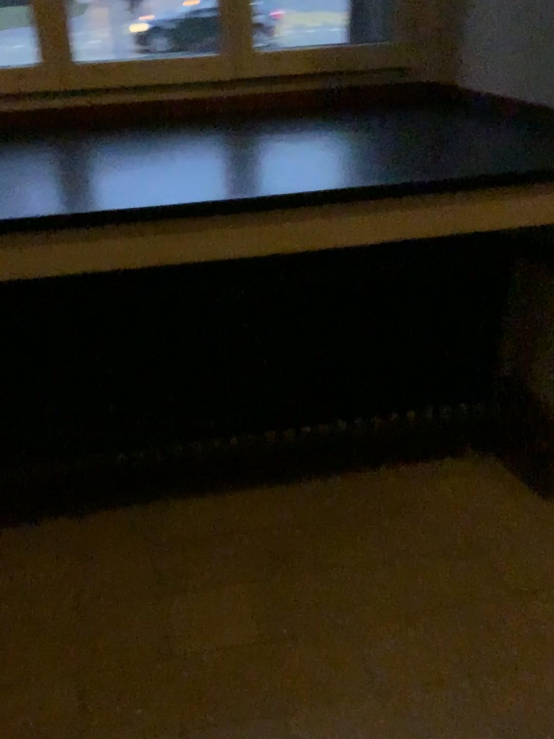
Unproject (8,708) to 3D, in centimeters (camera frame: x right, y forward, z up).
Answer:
(-55, 166, -70)

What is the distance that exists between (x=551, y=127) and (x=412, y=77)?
0.61 meters

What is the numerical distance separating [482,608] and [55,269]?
122 centimetres

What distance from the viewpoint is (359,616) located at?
188 centimetres

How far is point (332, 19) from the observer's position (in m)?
3.24

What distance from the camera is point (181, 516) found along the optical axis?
7.37 ft

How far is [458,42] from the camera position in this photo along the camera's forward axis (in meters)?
2.58

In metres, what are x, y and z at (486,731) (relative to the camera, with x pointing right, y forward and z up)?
(0.41, 1.58, -0.71)

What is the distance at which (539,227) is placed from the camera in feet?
6.71

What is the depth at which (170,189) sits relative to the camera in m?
2.07

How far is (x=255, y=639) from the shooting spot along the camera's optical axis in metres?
1.82

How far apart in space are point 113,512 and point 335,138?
1.40 m

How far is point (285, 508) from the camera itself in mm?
2271

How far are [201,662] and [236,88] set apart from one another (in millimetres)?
1733

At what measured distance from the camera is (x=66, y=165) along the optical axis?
2.35 meters

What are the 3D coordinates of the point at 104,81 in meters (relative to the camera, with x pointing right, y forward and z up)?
(-0.52, 2.51, 0.87)

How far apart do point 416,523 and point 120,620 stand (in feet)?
2.68
